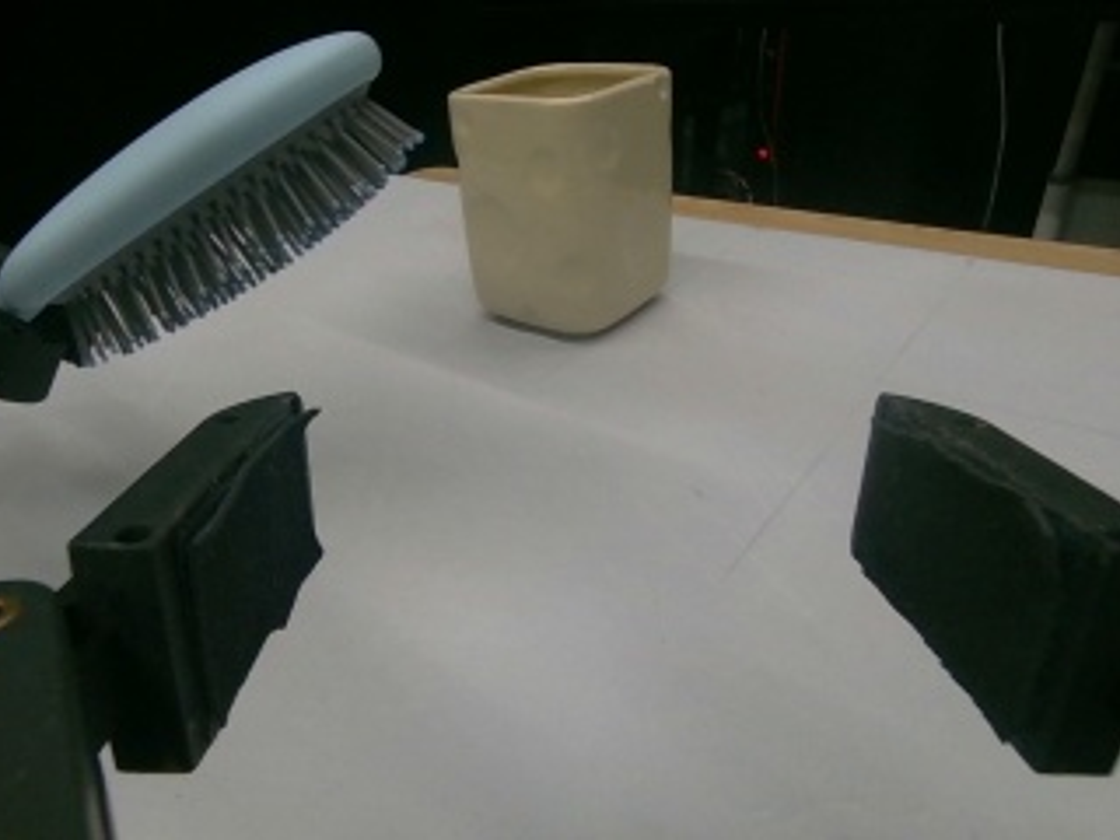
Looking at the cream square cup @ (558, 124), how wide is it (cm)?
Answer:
9.5 centimetres
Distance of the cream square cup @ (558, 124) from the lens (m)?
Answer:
0.301 metres
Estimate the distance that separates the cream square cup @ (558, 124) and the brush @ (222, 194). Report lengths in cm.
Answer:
15.1 centimetres
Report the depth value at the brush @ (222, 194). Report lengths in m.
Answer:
0.197 metres
